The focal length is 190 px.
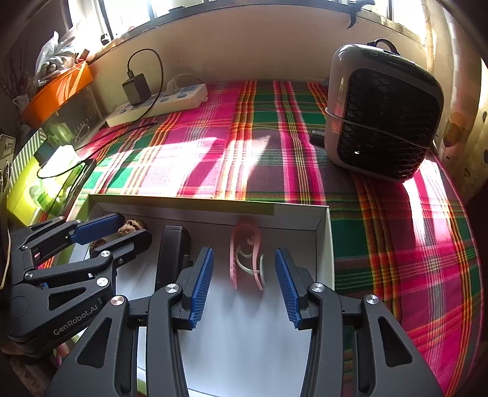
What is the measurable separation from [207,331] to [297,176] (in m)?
0.162

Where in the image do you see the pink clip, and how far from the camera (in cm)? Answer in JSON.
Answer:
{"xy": [246, 255], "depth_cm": 13.0}

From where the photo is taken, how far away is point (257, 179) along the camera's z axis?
7.38 inches

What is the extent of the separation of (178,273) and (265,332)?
74mm

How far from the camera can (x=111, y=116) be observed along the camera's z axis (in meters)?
0.336

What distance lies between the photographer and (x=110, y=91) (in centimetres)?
37.7

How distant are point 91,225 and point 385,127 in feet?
0.881

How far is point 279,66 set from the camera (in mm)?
331

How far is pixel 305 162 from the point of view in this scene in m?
0.196

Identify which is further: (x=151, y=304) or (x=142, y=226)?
(x=142, y=226)

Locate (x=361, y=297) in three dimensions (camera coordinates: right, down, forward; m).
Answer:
(0.092, 0.071, 0.111)

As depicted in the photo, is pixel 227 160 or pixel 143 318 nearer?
pixel 143 318

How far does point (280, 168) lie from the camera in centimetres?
19.3

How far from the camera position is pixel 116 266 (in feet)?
0.332

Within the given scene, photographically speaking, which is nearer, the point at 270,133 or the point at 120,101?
the point at 270,133

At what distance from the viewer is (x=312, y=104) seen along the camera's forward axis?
0.276 meters

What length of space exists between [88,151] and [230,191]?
0.378m

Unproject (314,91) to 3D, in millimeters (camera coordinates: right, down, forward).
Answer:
(147, -230, 312)
